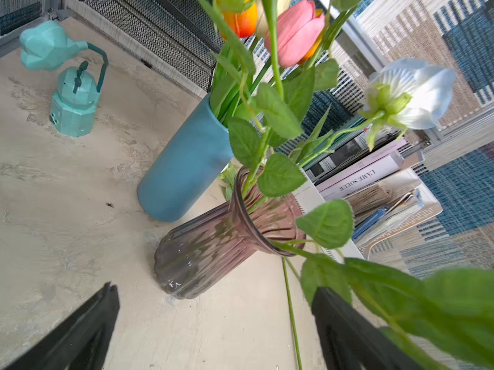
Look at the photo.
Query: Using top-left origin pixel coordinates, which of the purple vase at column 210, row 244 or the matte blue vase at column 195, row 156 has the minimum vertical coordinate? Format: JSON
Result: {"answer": "the matte blue vase"}
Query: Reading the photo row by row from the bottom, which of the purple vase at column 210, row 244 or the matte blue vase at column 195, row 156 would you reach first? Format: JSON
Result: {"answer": "the purple vase"}
